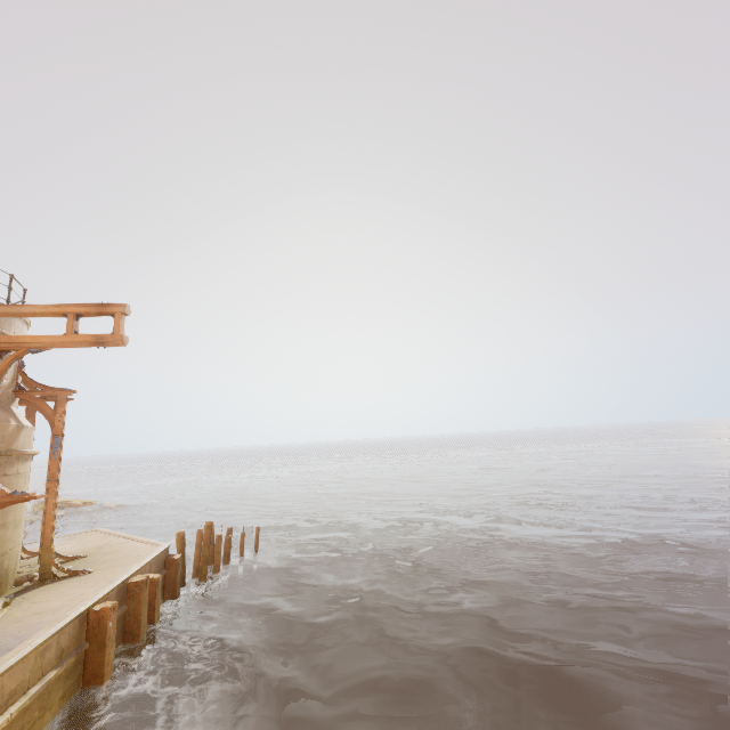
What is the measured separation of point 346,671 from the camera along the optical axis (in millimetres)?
8945

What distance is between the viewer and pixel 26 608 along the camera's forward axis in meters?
7.83

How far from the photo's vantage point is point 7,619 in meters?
7.33

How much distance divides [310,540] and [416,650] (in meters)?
12.4

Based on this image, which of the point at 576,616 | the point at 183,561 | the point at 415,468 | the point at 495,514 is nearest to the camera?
the point at 576,616

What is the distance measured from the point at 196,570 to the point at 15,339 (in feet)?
32.2

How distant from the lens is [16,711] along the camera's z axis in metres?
5.67

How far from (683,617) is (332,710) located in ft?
33.3

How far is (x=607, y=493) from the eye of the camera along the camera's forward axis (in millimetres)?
29359

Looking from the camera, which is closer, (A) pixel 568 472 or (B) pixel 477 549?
(B) pixel 477 549

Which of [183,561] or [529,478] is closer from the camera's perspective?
[183,561]

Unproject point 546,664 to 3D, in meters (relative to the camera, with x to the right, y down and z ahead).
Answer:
(4.36, 7.17, 8.74)

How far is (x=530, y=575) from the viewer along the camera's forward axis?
14.0m

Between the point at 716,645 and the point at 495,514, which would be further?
the point at 495,514

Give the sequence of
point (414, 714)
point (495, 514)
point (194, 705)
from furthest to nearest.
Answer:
point (495, 514), point (194, 705), point (414, 714)

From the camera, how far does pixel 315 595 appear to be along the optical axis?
1339 centimetres

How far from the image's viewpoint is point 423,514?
84.1ft

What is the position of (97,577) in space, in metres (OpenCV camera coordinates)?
(-6.96, 5.54, 9.50)

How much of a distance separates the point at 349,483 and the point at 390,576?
32.5m

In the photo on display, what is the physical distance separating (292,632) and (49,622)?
20.6ft

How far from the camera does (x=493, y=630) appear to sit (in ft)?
34.0

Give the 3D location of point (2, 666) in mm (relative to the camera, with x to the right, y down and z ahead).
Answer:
(-5585, 4653, 5629)

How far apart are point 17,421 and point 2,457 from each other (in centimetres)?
103
